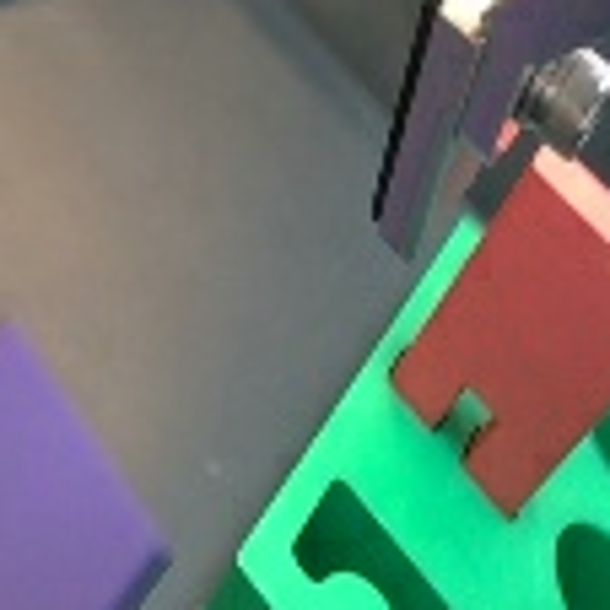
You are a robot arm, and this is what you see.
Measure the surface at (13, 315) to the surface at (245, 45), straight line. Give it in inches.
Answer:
9.7 inches
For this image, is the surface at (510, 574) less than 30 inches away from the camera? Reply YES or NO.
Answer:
YES
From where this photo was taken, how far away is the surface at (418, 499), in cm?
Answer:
35.1 centimeters
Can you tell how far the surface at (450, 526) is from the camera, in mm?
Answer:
352 millimeters
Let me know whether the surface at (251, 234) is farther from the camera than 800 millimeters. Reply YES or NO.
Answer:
NO
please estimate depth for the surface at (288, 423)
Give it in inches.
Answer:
16.0 inches
